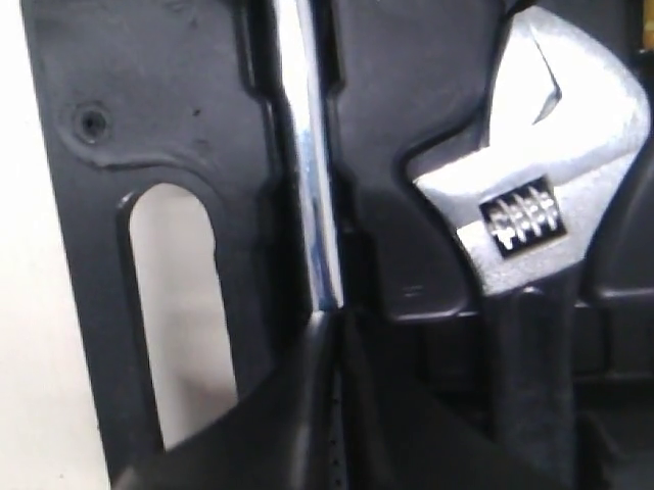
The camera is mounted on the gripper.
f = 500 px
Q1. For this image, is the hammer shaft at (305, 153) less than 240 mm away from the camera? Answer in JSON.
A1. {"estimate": true}

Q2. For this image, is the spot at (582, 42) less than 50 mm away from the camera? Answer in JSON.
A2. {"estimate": false}

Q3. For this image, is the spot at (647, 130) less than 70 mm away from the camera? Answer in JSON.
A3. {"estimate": false}

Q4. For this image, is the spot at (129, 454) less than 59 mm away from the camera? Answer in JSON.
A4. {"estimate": false}

